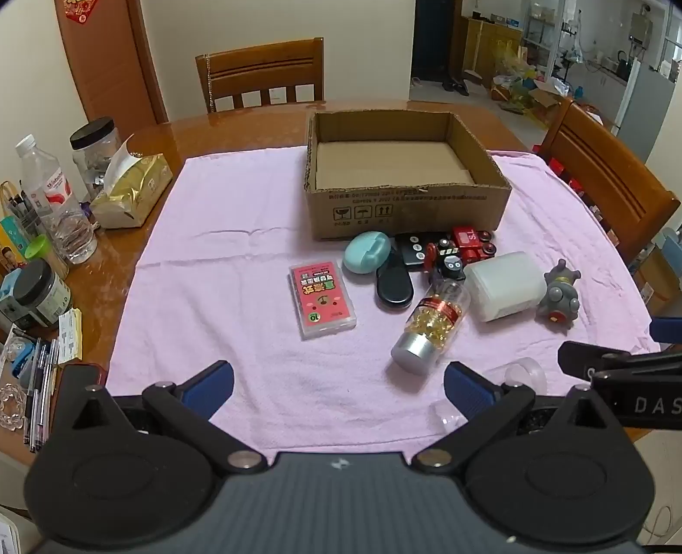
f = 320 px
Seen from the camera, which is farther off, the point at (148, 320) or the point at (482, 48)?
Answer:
point at (482, 48)
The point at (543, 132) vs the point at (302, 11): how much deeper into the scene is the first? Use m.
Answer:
0.93
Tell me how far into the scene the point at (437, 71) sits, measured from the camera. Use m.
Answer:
3.25
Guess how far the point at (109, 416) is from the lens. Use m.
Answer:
0.06
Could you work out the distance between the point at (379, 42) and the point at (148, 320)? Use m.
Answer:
2.17
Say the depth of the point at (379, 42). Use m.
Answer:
1.71
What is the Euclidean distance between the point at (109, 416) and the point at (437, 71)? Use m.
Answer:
4.27
